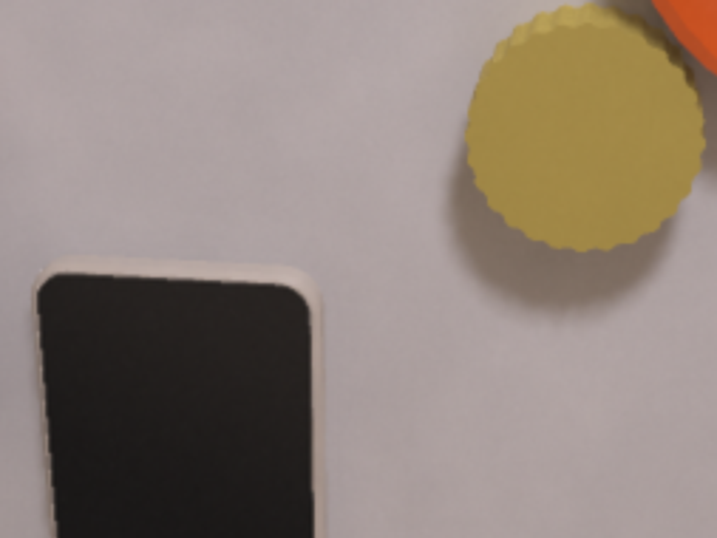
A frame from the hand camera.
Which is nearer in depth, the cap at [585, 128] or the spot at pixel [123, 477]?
The cap at [585, 128]

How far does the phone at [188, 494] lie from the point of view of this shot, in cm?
41.5 centimetres

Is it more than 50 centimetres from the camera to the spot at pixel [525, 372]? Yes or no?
No

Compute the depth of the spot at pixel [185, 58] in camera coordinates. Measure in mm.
381 millimetres

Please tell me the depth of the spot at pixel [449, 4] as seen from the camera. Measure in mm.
366 millimetres

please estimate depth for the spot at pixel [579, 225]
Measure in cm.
36.3 centimetres

